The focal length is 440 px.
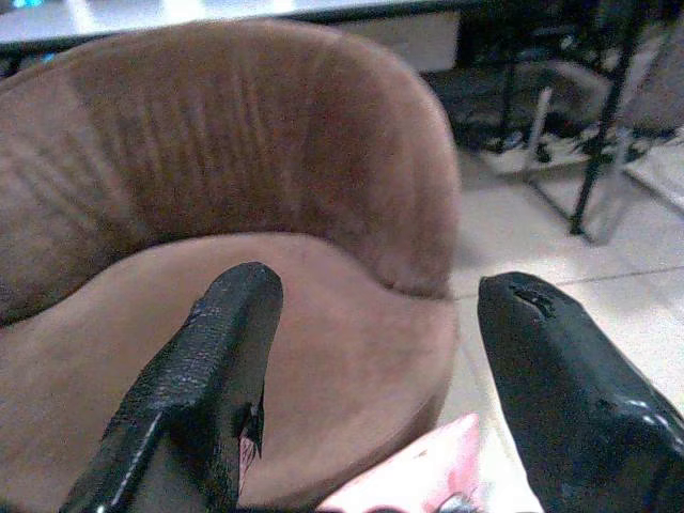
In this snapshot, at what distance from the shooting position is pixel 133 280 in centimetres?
76.5

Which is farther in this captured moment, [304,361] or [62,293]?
[62,293]

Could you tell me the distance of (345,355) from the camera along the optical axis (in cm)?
59.2

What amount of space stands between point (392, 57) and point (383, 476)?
0.616m

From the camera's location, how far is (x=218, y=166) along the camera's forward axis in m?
0.797

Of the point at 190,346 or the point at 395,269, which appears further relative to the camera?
the point at 395,269

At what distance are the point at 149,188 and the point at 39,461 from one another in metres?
0.463

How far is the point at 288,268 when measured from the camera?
0.749 m

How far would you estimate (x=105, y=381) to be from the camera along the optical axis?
573 millimetres

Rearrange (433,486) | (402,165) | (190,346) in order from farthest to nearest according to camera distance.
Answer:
(402,165) → (433,486) → (190,346)

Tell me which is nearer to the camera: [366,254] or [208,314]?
[208,314]

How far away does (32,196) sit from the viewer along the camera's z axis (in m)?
0.701

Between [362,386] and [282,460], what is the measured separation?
131 millimetres

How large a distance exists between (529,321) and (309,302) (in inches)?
23.82

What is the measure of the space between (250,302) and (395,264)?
0.592 meters

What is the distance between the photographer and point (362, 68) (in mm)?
692

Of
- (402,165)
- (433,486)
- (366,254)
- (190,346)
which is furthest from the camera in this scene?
(366,254)

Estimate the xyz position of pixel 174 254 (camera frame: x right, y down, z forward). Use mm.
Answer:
(-323, 0, 821)

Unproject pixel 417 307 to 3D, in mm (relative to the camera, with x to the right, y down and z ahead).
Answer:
(111, 82, 682)

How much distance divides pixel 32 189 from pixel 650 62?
1344mm

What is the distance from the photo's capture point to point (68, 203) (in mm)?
743

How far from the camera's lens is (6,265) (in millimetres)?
678

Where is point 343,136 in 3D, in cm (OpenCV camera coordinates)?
(-0.4, -19.1, 70.4)
